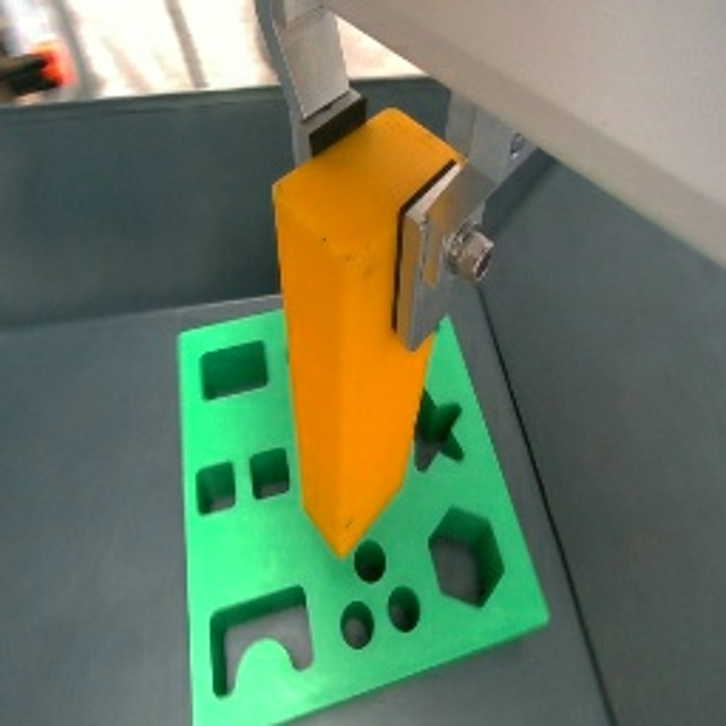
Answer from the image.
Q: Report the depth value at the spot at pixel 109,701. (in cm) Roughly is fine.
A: About 30 cm.
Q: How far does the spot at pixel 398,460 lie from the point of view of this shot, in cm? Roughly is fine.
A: It's roughly 23 cm from the lens.
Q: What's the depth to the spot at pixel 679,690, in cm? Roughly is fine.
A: 29 cm from the camera.
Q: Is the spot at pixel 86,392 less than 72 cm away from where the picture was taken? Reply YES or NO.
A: YES
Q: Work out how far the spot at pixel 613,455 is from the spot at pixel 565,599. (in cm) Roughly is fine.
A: Straight line: 9 cm.
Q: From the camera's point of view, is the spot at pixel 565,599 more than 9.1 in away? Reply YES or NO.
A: YES
